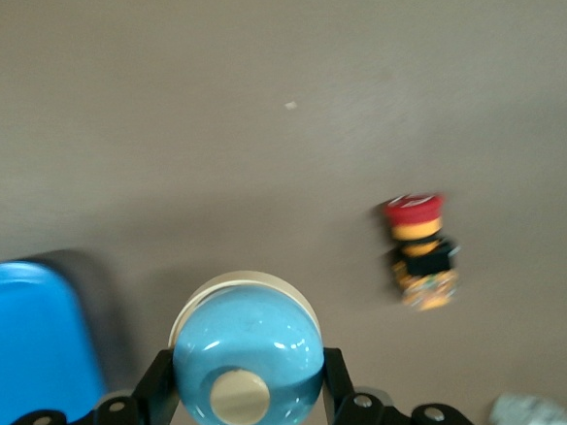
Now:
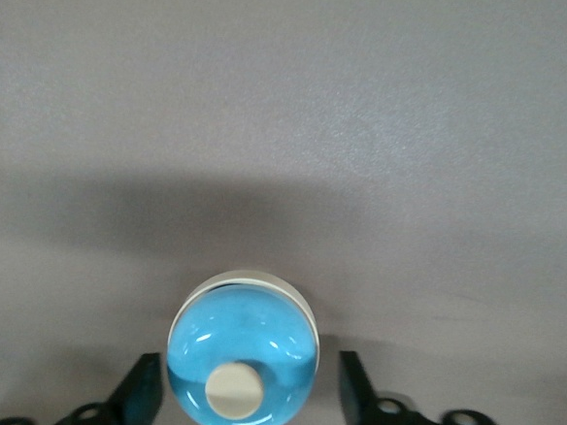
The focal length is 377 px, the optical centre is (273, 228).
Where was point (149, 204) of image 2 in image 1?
[557, 251]
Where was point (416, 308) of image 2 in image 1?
out of view
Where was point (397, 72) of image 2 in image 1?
out of view
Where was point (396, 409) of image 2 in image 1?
on the gripper
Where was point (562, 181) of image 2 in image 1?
out of view
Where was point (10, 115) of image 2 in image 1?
[476, 234]
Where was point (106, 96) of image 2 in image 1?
[523, 206]
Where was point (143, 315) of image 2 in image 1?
[566, 309]
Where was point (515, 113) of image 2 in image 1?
out of view
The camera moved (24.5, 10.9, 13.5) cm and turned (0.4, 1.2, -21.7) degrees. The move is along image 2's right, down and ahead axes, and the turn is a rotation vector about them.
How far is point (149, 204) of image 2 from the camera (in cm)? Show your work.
In image 1: (557, 251)
Lens distortion: small
With the camera's turn undone = (557, 251) rotated by (-0.4, -1.2, 21.7) degrees = (517, 354)
Parallax in x = 517 − 149 = 368 px
Pixels from centre = 517 − 273 = 244 px
Depth = (focal length × move right − pixels from centre × move ahead) / parallax = (377 × 24.5 − 244 × 13.5) / 368 = (9236.5 − 3294) / 368 = 5942.5 / 368 = 16.1 cm
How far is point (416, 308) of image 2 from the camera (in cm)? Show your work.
In image 1: out of view, so can't triangulate
Estimated depth ≈ 16.3 cm
